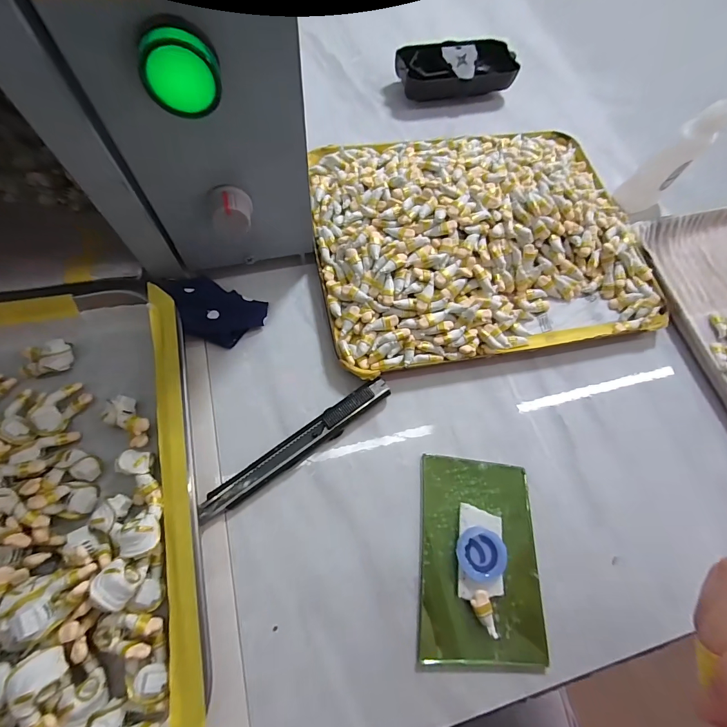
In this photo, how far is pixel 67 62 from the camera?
0.137 metres

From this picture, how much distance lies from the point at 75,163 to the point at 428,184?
20.6 cm

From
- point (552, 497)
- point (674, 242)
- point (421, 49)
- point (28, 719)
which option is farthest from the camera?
point (421, 49)

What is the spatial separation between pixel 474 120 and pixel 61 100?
0.330 metres

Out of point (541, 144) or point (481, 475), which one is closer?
point (481, 475)

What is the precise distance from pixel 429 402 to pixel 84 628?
8.28 inches

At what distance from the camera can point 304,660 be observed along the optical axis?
19.0cm

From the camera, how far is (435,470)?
0.225m

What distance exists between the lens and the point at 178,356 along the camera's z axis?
223 millimetres

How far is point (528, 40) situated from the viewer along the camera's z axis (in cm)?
39.3

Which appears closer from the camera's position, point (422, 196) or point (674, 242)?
point (422, 196)

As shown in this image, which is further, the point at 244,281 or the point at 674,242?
the point at 674,242

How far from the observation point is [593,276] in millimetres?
279

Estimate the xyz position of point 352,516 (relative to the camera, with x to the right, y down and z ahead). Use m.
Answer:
(-0.006, 0.090, 0.216)

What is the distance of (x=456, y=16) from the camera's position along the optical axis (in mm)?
397

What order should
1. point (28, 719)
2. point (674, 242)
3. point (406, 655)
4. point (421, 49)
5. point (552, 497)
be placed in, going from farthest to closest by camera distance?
point (421, 49) → point (674, 242) → point (552, 497) → point (406, 655) → point (28, 719)

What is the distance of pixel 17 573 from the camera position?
0.174 meters

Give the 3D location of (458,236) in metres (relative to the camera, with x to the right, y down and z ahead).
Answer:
(0.065, -0.087, 0.253)

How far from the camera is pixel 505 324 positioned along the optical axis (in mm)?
257

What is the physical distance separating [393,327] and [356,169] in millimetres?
137

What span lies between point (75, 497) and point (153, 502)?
41mm

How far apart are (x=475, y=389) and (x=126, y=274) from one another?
24.0cm

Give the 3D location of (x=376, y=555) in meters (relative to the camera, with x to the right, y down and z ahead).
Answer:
(0.007, 0.110, 0.210)
